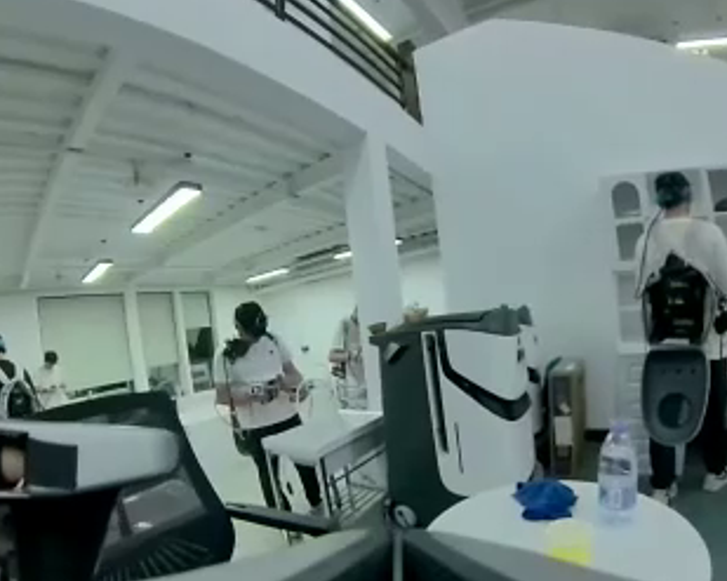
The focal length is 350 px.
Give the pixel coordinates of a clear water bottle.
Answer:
[617,464]

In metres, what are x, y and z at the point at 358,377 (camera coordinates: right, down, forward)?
(-0.042, 0.679, 2.711)

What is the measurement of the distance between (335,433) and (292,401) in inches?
16.75

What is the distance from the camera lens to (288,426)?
206.8 cm

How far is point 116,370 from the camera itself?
5.062 meters

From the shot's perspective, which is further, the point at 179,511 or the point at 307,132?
the point at 307,132

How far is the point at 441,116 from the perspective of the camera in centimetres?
300.7

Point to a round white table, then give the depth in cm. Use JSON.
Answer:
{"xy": [655, 553], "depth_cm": 33.0}

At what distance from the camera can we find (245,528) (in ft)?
6.789

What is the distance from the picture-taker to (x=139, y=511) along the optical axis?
618 millimetres

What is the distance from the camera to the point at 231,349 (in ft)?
7.007

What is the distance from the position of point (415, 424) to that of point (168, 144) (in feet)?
8.428

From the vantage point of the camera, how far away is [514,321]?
153.9 centimetres

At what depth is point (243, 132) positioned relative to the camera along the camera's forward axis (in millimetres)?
2558

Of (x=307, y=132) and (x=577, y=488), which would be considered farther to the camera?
(x=307, y=132)

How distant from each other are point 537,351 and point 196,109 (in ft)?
8.982

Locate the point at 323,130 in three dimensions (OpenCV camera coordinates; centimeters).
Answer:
(-26.7, -104.4, 227.3)

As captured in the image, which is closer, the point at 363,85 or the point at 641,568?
the point at 641,568

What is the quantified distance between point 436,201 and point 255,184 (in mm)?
1750
